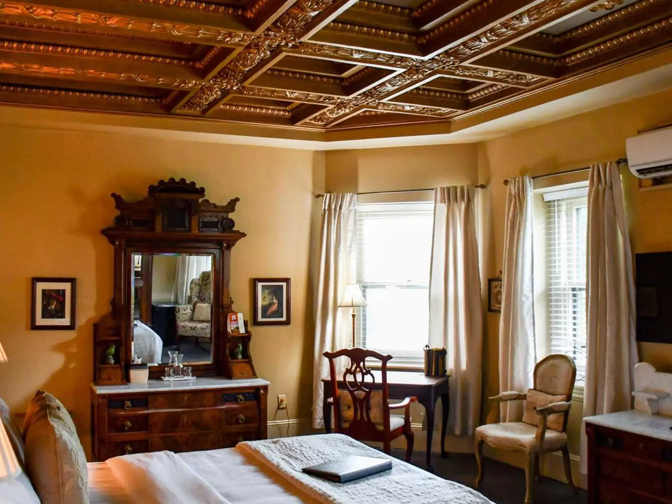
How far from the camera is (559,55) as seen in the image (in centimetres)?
455

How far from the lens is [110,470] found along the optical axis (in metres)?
3.43

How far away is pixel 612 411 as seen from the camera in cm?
451

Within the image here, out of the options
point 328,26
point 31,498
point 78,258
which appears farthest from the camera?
point 78,258

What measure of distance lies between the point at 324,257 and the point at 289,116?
130 centimetres

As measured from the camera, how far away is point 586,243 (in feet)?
16.4

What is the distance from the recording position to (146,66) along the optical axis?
4673mm

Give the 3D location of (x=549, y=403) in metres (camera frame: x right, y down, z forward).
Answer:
(1.56, 1.10, 5.01)

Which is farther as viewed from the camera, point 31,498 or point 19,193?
point 19,193

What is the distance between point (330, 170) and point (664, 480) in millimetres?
3916

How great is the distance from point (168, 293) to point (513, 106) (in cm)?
314

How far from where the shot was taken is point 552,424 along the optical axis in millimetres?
4914

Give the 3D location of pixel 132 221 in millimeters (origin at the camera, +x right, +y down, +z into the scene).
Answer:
(-1673, -249, 5716)

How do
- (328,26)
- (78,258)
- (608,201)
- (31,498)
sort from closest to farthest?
(31,498) → (328,26) → (608,201) → (78,258)

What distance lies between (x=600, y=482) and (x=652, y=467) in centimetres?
42

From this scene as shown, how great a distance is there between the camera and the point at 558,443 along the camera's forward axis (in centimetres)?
479

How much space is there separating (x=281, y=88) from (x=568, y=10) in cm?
217

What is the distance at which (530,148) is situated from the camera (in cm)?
563

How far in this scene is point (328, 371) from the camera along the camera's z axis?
621 centimetres

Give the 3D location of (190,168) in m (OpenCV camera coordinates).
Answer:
(-1.27, -0.73, 6.07)

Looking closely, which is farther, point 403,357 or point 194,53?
point 403,357

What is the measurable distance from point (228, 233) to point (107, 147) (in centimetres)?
122
